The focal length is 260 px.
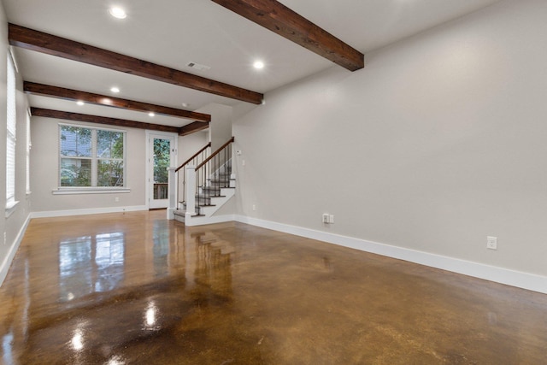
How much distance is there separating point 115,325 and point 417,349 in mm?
2007

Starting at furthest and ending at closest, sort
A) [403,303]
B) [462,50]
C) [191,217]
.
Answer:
[191,217] → [462,50] → [403,303]

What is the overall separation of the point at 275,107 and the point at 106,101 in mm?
3593

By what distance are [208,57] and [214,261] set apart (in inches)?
114

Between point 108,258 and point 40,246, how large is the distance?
1.45 metres

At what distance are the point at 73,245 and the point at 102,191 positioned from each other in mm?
4179

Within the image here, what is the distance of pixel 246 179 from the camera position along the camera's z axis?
5.97 meters

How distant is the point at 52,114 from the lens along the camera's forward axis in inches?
266

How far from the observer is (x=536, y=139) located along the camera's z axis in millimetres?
2445

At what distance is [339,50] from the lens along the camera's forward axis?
3371 millimetres

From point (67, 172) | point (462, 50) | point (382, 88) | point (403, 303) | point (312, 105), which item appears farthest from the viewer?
point (67, 172)

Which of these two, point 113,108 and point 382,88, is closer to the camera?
point 382,88

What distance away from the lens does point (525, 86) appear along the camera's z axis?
98.6 inches

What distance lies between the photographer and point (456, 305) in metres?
2.19

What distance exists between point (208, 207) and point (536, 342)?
17.1 feet

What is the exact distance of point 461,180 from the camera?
9.53 feet

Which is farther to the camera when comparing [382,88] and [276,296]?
[382,88]

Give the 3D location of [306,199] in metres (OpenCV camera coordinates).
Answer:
(0.58, 0.30, 4.68)

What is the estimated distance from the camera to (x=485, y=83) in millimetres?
2719

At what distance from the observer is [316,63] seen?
408 centimetres

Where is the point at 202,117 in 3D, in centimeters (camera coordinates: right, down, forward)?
(-194, -176, 715)

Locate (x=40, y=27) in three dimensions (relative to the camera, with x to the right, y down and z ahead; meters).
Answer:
(-2.72, -1.81, 3.08)

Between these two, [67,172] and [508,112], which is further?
[67,172]
